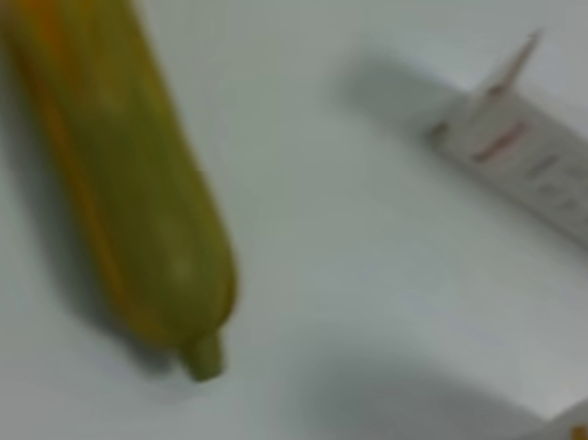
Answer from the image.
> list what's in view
A green and yellow vegetable-like object, a white carton with printing, and part of a white and orange item.
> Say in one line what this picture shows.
A blurry close view of a green and yellow vegetable-like object and a white printed carton on a pale surface.
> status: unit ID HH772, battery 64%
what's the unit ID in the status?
The unit ID is HH772.
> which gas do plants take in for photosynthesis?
Plants take in carbon dioxide.
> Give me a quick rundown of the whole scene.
A long green and yellow item with a short stub at its end, like a toy vegetable, lies on a pale surface at the left. A white carton with a flap sticking up and some printing on it is at the right, and a bit of something white and orange shows in the bottom right corner. The image is quite blurry.
> For this image, determine the depth of pixel <566, 113>. Use a full sentence.
In camera coordinates, pixel <566, 113> has a depth of 16.4 inches.
